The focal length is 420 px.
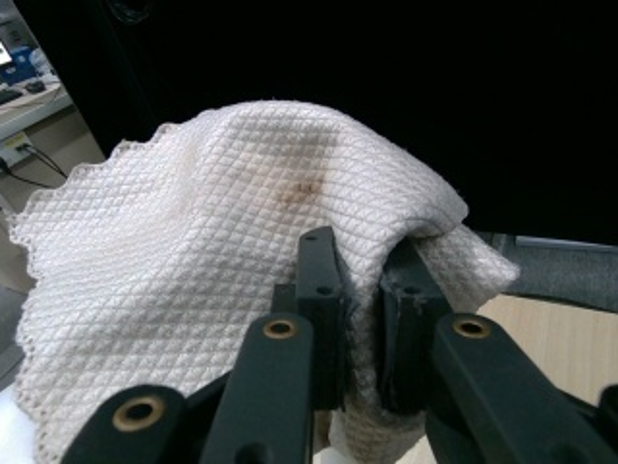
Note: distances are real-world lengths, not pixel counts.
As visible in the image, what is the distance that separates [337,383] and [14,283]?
7.234 ft

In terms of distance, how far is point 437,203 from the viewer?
10.4 centimetres

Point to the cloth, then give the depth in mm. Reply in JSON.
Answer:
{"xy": [201, 221], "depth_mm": 119}

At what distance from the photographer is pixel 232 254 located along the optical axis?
0.116 metres

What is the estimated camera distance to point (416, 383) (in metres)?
0.080

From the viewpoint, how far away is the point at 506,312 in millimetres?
448

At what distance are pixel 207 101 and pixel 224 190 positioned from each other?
4.281ft

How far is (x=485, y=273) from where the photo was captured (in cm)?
10.6

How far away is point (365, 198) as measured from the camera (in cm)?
10.7

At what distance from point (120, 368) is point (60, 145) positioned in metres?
1.720

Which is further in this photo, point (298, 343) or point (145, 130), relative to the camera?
point (145, 130)

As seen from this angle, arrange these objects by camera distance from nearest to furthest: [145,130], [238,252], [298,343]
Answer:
[298,343] < [238,252] < [145,130]

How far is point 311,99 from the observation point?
117.5 centimetres

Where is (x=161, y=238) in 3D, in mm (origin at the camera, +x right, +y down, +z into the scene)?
(-45, 2, 127)

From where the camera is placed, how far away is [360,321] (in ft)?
0.288

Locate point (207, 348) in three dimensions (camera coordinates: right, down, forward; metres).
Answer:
(-0.026, 0.030, 0.108)

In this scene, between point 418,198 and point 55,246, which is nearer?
point 418,198

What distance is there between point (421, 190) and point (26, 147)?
1.692 meters
